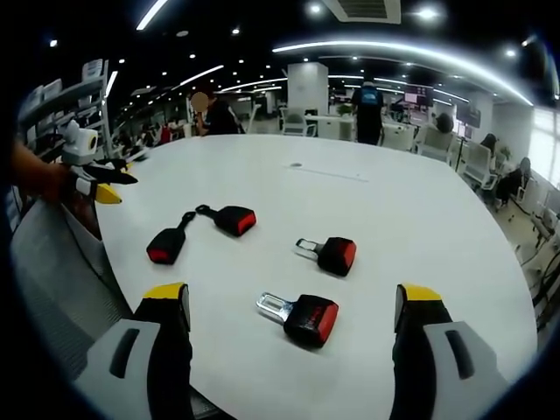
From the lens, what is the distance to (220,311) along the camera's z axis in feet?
0.64

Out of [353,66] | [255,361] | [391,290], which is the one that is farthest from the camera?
[353,66]

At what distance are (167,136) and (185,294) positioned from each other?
5338 mm

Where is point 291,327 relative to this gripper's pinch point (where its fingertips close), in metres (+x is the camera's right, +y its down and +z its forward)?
(0.002, 0.061, 0.032)

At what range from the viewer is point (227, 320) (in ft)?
0.60

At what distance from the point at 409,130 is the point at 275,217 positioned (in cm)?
343.5

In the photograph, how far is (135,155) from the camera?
1043mm

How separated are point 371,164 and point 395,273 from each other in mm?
546

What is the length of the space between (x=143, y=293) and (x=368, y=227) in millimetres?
412

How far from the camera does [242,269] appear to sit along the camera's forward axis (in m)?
0.26

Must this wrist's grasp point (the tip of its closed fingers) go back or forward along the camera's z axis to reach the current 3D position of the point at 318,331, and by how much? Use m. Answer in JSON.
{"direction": "forward", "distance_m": 0.021}

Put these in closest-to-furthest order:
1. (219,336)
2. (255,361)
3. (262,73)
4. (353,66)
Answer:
(255,361), (219,336), (353,66), (262,73)

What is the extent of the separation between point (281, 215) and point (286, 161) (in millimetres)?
379

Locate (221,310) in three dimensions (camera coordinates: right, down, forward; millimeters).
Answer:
(-80, 130, 195)

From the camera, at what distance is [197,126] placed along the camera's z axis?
5.272 ft

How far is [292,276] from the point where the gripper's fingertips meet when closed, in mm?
124

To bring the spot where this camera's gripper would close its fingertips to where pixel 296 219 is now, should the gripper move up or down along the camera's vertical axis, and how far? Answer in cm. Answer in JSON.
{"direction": "up", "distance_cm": 3.6}

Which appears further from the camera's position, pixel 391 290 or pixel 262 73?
pixel 262 73

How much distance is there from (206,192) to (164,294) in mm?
447

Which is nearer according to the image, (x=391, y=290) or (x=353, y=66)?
(x=391, y=290)

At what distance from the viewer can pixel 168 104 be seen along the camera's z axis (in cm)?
461.8

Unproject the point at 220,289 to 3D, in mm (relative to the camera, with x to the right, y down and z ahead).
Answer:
(-89, 114, 223)

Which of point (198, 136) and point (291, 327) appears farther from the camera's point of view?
point (198, 136)

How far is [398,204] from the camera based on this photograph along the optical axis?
15.66 inches

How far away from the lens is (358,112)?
2.40 meters

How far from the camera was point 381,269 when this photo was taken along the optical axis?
239 mm

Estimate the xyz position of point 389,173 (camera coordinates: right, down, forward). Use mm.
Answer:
(375, -117, 585)
